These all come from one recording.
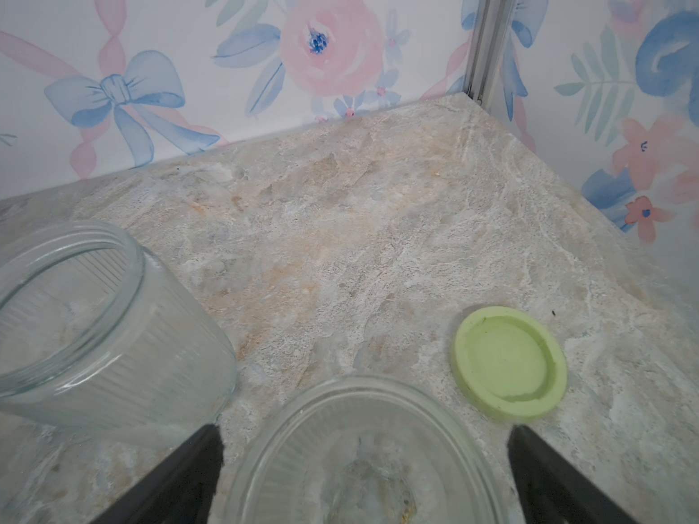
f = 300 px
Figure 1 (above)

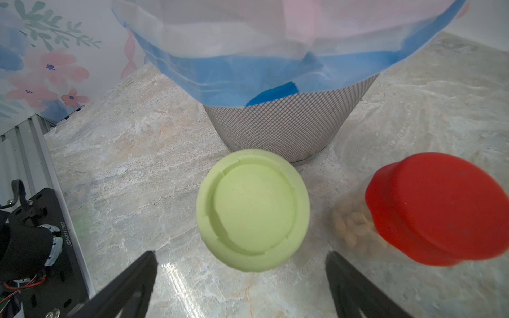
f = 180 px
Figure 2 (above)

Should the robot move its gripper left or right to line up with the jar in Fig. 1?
left
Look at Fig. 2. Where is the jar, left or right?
right
